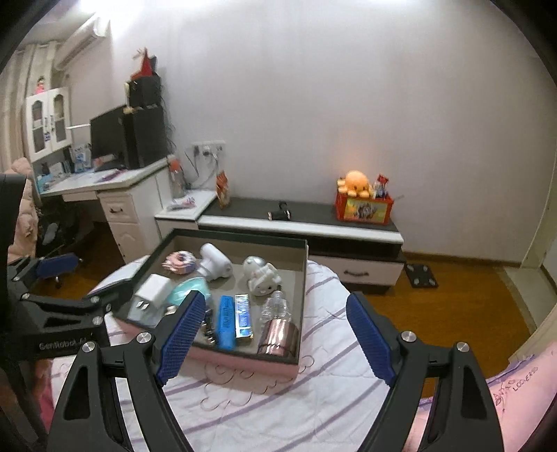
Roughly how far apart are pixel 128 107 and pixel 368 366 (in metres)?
1.524

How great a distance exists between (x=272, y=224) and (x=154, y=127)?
974 millimetres

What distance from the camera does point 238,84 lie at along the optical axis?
1.045m

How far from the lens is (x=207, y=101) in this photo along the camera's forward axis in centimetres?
111.8

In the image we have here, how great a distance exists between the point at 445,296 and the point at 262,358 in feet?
5.302

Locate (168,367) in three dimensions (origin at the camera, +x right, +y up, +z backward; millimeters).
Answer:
(-42, -51, -66)

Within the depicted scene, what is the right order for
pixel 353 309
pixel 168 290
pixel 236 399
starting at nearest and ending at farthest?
pixel 353 309, pixel 236 399, pixel 168 290

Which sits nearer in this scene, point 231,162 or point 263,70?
point 263,70

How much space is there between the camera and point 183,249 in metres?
0.439

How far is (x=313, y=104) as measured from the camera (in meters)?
1.070

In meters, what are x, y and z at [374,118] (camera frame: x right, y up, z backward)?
(0.603, 0.723, -1.051)

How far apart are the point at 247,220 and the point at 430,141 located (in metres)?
1.312

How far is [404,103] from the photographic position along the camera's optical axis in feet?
3.105

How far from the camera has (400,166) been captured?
117.9cm

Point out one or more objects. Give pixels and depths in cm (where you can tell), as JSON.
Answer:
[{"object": "low TV cabinet", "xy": [313, 226], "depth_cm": 114.6}, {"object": "glass-doored hutch", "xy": [48, 121]}, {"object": "dark monitor", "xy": [107, 138], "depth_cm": 112.7}, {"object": "white desk", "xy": [104, 187], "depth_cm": 92.0}, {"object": "orange plush octopus", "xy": [356, 184], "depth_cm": 109.8}, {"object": "wall air conditioner", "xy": [80, 43]}]

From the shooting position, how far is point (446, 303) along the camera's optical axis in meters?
1.107

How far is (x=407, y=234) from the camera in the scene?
1431 millimetres
